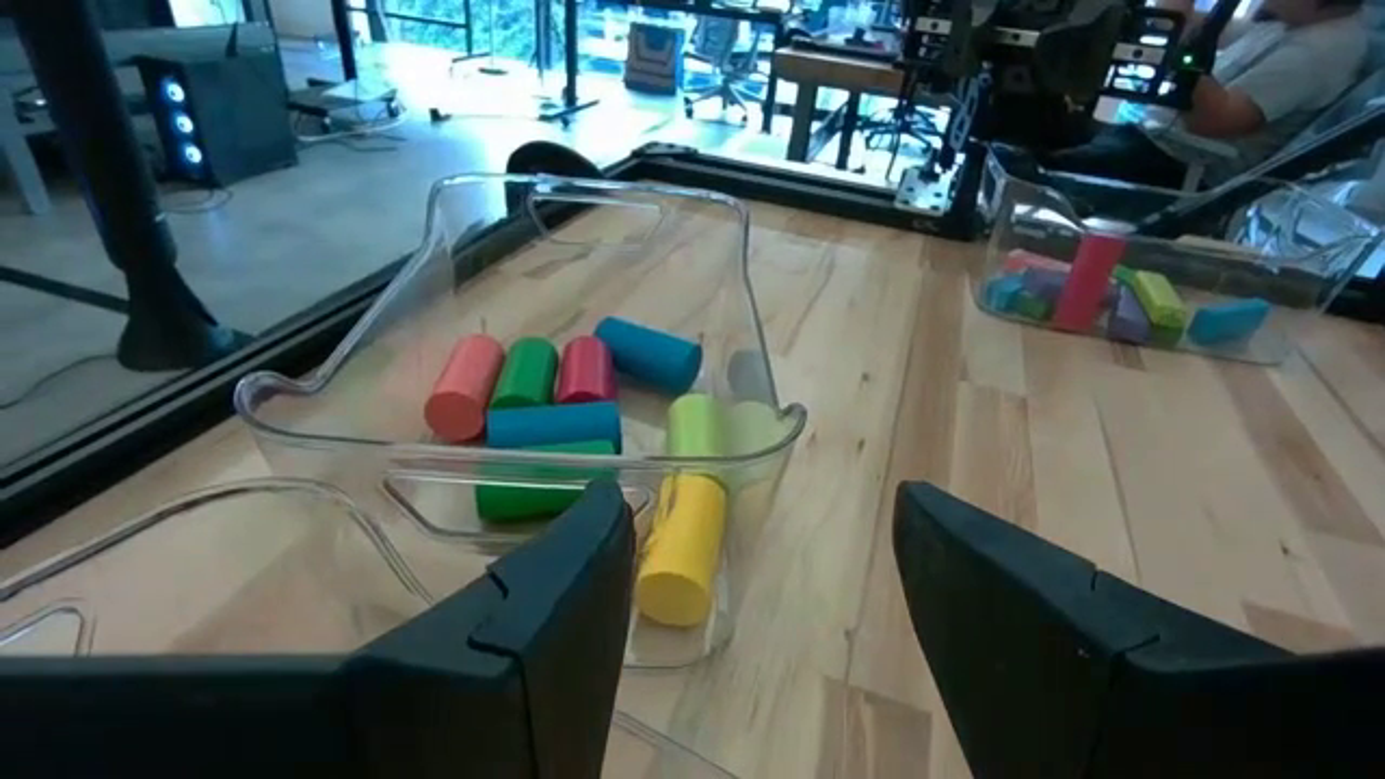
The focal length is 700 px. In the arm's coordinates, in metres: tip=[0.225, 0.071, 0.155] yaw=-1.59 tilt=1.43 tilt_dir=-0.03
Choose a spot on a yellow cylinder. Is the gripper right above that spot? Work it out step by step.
Yellow cylinder: pixel (676, 576)
Spot straight below the gripper: below the image
Offset right in the image ≈ -0.009 m
Offset up in the image ≈ 0.114 m
Image right, in the arm's axes = (cos(yaw), sin(yaw)) = (cos(-1.59), sin(-1.59)) = (-0.019, -1.000)
Image up, in the arm's axes = (-sin(yaw), cos(yaw)) = (1.000, -0.019)
Move = offset right · image right + offset up · image up = -0.009 · (-0.019, -1.000) + 0.114 · (1.000, -0.019) = (0.114, 0.007) m
New position = tip + move = (0.225, 0.071) + (0.114, 0.007) = (0.339, 0.078) m
Distance to move = √(0.114² + 0.007²) = 0.114 m
Lined up (within 0.02 m)? 0.114 ≥ 0.02, so no
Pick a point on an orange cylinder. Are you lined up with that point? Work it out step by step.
Orange cylinder: pixel (455, 410)
Spot straight below the gripper: below the image
Offset right in the image ≈ -0.122 m
Offset up in the image ≈ 0.215 m
Image right, in the arm's axes = (cos(yaw), sin(yaw)) = (cos(-1.59), sin(-1.59)) = (-0.019, -1.000)
Image up, in the arm's axes = (-sin(yaw), cos(yaw)) = (1.000, -0.019)
Move = offset right · image right + offset up · image up = -0.122 · (-0.019, -1.000) + 0.215 · (1.000, -0.019) = (0.217, 0.118) m
New position = tip + move = (0.225, 0.071) + (0.217, 0.118) = (0.442, 0.189) m
Distance to move = √(0.217² + 0.118²) = 0.247 m
Lined up (within 0.02 m)? 0.247 ≥ 0.02, so no
